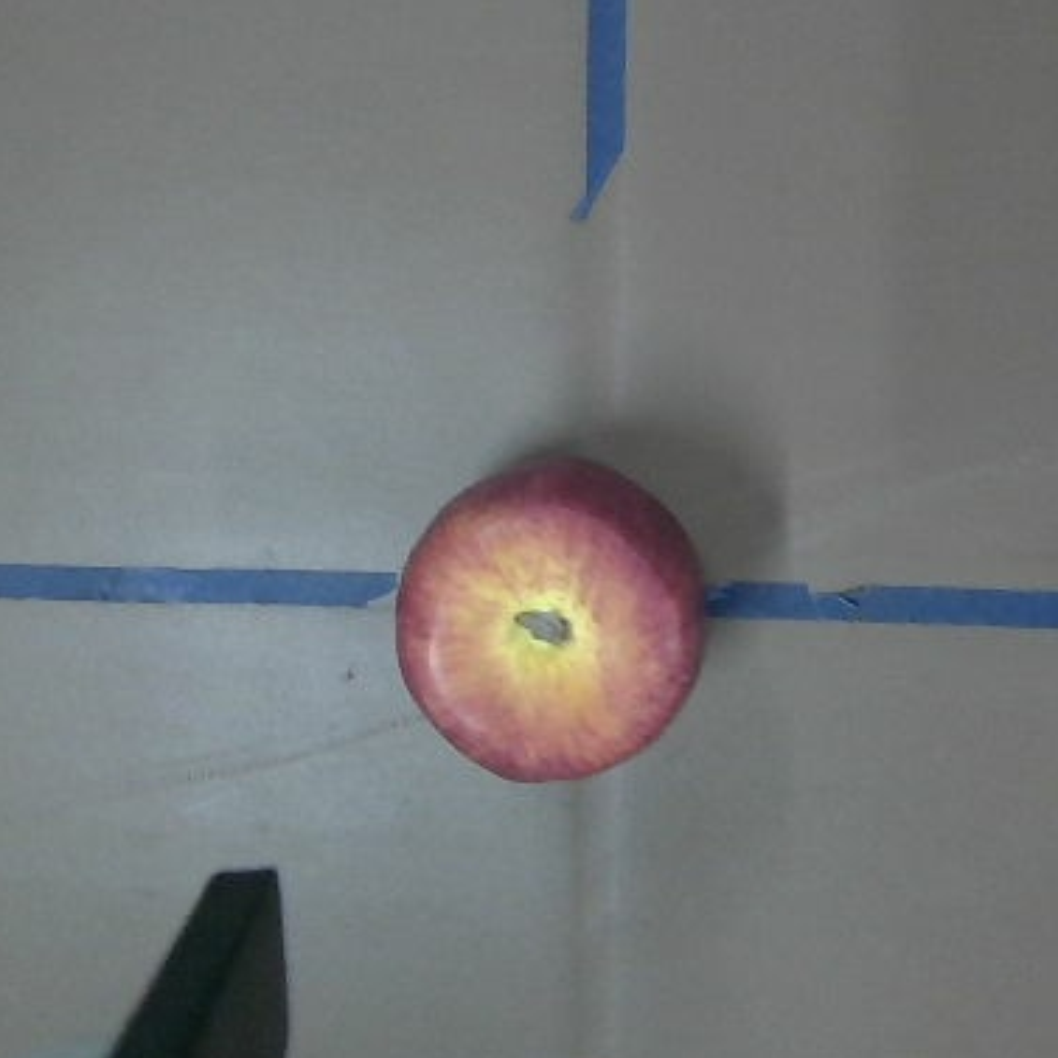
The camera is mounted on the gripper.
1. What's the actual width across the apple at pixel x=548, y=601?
My estimate is 6.9 centimetres.
